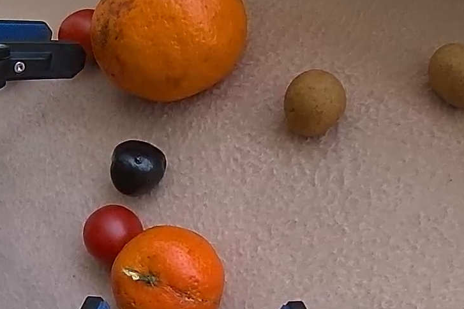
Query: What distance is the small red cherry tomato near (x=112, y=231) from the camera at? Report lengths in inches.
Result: 6.0in.
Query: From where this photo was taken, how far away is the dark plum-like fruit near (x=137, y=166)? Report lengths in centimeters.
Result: 15.8cm.
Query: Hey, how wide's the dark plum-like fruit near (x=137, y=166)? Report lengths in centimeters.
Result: 2.3cm.
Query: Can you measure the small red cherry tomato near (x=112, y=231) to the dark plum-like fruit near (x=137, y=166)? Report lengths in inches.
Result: 1.1in.
